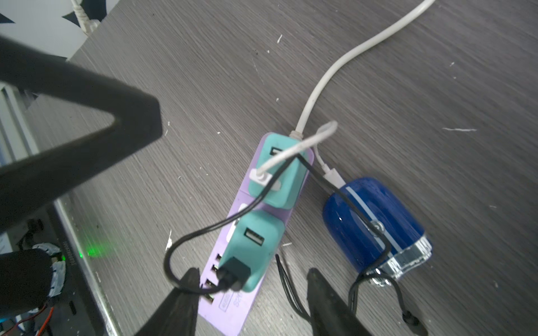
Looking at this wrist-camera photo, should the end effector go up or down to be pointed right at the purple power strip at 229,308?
down
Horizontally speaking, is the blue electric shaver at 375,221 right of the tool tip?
Yes.
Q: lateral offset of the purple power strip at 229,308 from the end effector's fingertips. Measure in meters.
left by 0.023
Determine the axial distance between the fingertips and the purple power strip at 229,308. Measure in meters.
0.018
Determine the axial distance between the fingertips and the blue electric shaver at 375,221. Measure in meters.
0.041
